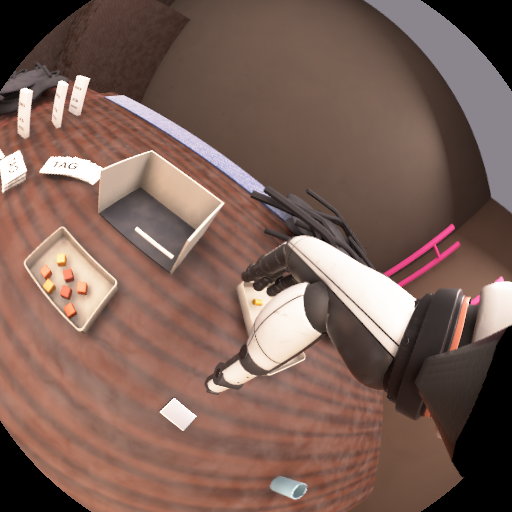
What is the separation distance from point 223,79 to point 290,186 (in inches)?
45.97

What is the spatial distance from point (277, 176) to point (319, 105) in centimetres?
74.1

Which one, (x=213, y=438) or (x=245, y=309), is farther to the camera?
(x=245, y=309)

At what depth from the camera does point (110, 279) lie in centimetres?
19.7

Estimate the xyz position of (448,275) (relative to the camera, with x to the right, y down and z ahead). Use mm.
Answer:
(1982, 201, 1130)

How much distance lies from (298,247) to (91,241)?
0.307 m

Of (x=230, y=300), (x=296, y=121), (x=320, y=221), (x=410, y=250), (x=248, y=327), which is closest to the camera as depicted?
(x=248, y=327)

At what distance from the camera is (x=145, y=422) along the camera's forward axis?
0.132m

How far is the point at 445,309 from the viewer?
0.040m

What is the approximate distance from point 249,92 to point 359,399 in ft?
6.360

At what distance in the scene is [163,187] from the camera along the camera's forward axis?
0.314 m

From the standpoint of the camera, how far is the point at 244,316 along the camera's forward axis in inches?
12.62

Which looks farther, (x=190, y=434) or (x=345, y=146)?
(x=345, y=146)

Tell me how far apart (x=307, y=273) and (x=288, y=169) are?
1555mm

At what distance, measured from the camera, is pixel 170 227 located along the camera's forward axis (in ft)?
1.064

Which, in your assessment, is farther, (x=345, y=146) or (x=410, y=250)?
(x=410, y=250)

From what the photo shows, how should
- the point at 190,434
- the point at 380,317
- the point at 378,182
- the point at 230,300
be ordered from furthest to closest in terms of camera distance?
the point at 378,182, the point at 230,300, the point at 190,434, the point at 380,317

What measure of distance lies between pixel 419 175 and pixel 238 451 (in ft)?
6.764

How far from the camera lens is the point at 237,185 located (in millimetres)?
589

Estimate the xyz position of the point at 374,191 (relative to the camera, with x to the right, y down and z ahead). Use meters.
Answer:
(1.070, -0.583, 1.347)

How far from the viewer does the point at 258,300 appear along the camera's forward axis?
0.350m

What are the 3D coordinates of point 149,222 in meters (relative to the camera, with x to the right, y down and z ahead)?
(-0.198, -0.062, 0.298)

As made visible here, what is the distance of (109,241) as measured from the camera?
0.768 feet
